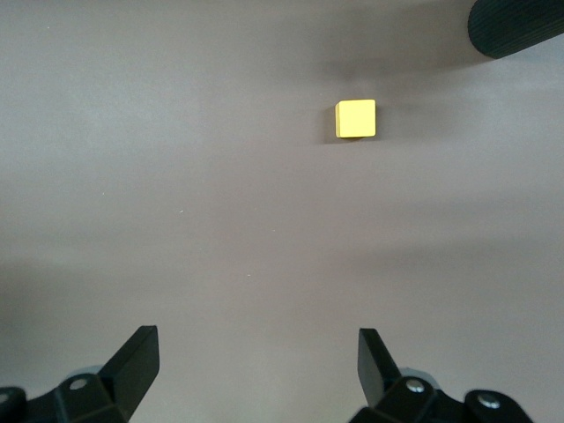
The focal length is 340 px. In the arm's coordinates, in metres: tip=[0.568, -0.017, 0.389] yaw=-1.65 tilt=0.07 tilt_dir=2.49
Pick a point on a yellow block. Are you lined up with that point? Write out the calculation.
Yellow block: pixel (355, 115)
Spot straight below the gripper: (283, 207)
Error right in the picture ≈ 0.101 m
Error up in the picture ≈ 0.138 m
Picture right, in the arm's axes = (cos(yaw), sin(yaw)) = (cos(-1.65), sin(-1.65)) = (-0.079, -0.997)
Picture up, in the arm's axes = (-sin(yaw), cos(yaw)) = (0.997, -0.079)
Move = error right × picture right + error up × picture up = 0.101 × (-0.079, -0.997) + 0.138 × (0.997, -0.079) = (0.130, -0.112) m
Target = tip + move = (0.568, -0.017) + (0.130, -0.112) = (0.698, -0.129) m
Distance to move = √(0.130² + (-0.112)²) = 0.172 m
Lined up (within 0.02 m)? 0.172 ≥ 0.02, so no
